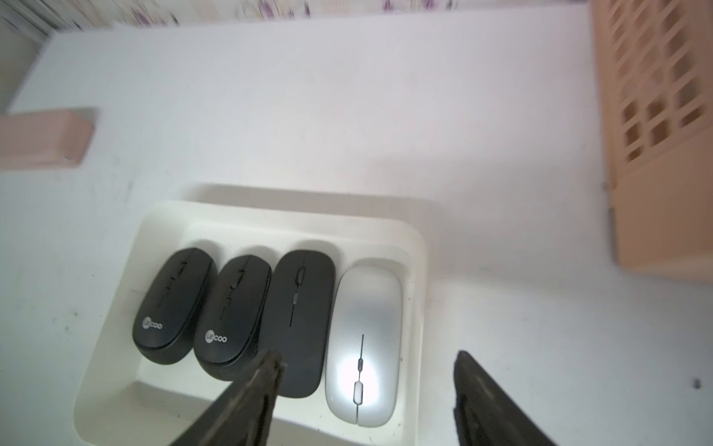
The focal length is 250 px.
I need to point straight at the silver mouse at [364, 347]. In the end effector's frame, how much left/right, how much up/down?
0.3 centimetres to the right; 8.3 centimetres down
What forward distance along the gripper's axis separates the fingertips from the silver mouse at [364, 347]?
about 7.3 centimetres
